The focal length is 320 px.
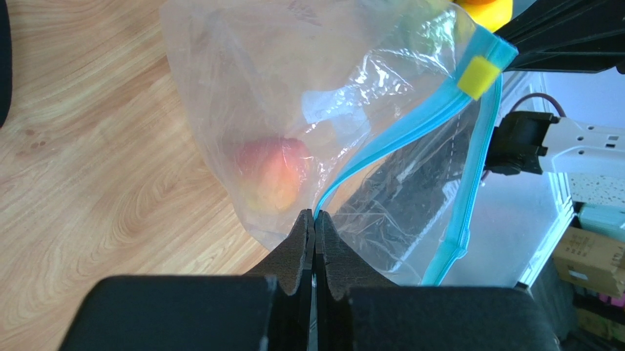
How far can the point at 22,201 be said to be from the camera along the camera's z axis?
0.262 meters

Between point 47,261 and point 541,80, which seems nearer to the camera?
point 47,261

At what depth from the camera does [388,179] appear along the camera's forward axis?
491 mm

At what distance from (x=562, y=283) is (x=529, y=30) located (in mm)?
4050

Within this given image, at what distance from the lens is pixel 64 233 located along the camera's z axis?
0.281 metres

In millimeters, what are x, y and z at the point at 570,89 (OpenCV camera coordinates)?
(541, -190, 668)

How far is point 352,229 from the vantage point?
0.464m

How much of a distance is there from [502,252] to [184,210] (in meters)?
0.698

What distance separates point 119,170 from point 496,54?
1.037 feet

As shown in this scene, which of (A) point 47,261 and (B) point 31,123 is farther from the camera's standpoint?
(A) point 47,261

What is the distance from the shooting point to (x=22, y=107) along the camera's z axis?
25.2cm

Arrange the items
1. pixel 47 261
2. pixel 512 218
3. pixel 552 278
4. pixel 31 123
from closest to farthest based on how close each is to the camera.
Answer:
pixel 31 123
pixel 47 261
pixel 512 218
pixel 552 278

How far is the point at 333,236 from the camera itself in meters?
0.108

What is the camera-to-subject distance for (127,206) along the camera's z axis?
30.4 cm

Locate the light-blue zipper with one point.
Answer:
(382,142)

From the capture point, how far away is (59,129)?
26.7 cm

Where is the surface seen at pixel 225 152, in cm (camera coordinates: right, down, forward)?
(-9.6, -2.8, 33.6)

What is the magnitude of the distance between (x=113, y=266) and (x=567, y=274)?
13.076 feet
